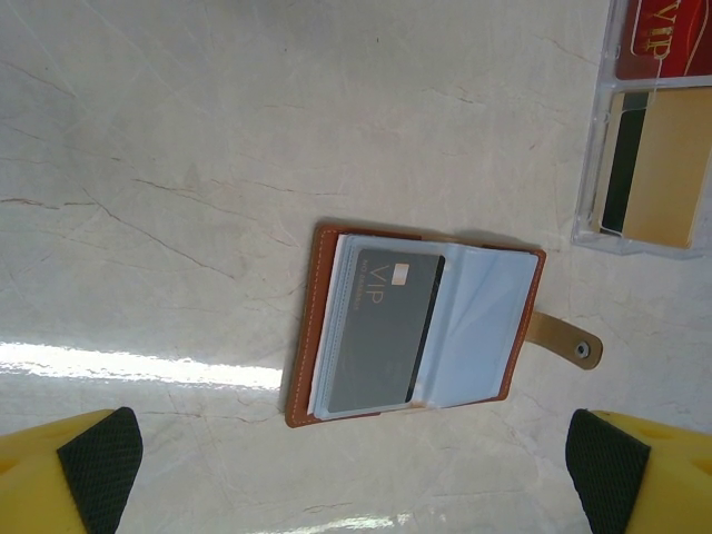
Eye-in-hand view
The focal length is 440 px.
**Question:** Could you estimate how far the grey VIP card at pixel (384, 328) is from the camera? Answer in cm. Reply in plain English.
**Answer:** The estimated depth of the grey VIP card at pixel (384, 328) from the camera is 22.2 centimetres.

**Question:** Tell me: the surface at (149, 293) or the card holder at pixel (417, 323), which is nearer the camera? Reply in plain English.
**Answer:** In the depth comparison of the surface at (149, 293) and the card holder at pixel (417, 323), the closer one is the surface at (149, 293).

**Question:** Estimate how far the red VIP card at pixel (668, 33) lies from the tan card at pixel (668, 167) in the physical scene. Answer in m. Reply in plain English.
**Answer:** Measured in 3D, the distance from the tan card at pixel (668, 167) to the red VIP card at pixel (668, 33) is 0.071 metres.

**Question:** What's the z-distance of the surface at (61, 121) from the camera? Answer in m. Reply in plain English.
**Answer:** The surface at (61, 121) has a depth from the camera of 0.146 metres.

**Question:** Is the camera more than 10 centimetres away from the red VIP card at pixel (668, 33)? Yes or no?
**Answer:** Yes

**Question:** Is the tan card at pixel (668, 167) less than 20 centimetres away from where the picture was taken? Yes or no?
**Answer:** No

